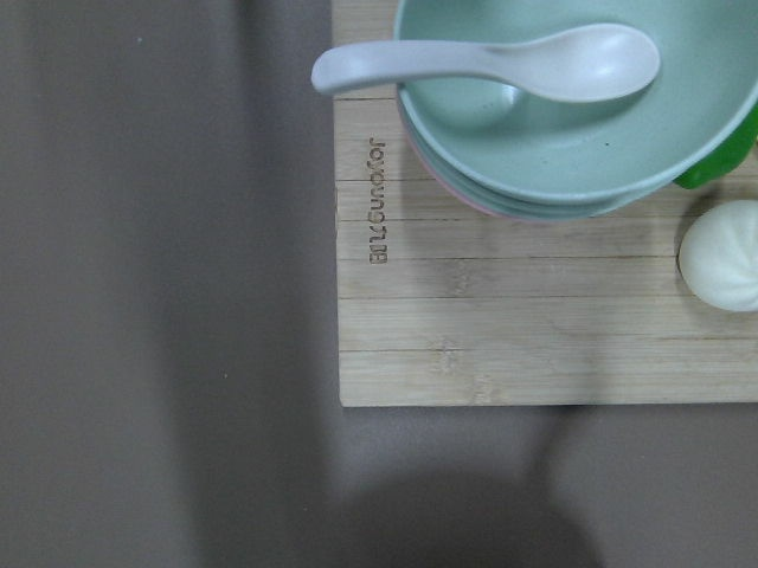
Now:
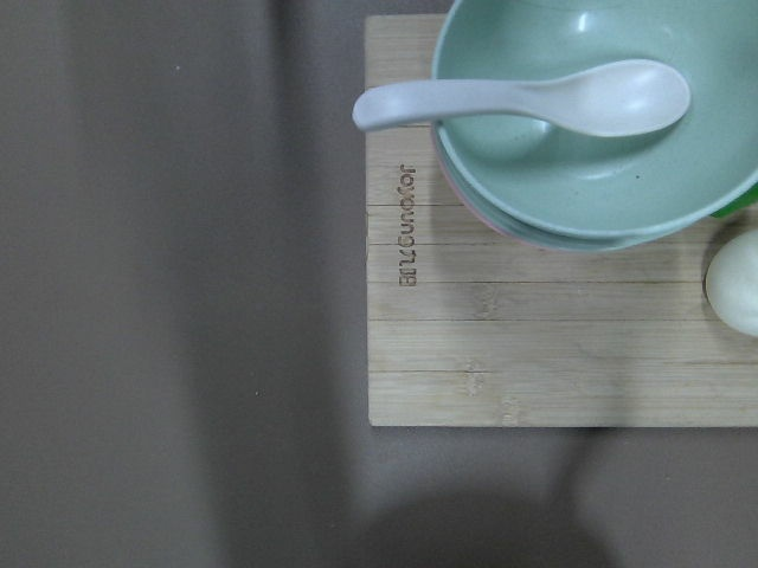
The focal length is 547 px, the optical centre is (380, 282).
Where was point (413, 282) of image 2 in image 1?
[384, 259]
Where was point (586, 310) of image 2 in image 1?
[560, 286]
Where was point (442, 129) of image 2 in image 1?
[404, 92]
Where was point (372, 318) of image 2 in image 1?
[342, 297]
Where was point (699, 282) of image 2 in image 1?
[672, 256]
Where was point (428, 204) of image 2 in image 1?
[398, 178]
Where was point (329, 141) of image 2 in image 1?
[297, 115]
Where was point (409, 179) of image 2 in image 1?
[378, 153]
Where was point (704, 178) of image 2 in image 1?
[672, 141]
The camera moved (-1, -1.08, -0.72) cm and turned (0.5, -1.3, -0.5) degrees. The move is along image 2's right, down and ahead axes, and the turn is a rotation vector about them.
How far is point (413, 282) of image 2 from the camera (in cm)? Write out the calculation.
In image 1: (384, 259)
Lens distortion: small
Corrected for the turn = (384, 259) rotated by (-0.5, 1.3, 0.5) degrees = (397, 264)
Parallax in y = 264 - 282 = -18 px
Pixels from centre = 264 - 282 = -18 px
Depth = (focal length * move down - pixels from centre * move ahead) / parallax = (547 * (-1.08) - (-18) * (-0.72)) / (-18) = (-590.76 - 12.96) / (-18) = -603.72 / (-18) = 33.5 cm
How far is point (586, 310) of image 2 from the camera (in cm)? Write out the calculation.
In image 1: (560, 286)
Lens distortion: small
Corrected for the turn = (560, 286) rotated by (-0.5, 1.3, 0.5) degrees = (574, 292)
Parallax in y = 292 - 310 = -18 px
Pixels from centre = 292 - 282 = 10 px
Depth = (focal length * move down - pixels from centre * move ahead) / parallax = (547 * (-1.08) - 10 * (-0.72)) / (-18) = (-590.76 - (-7.2)) / (-18) = -583.56 / (-18) = 32.4 cm
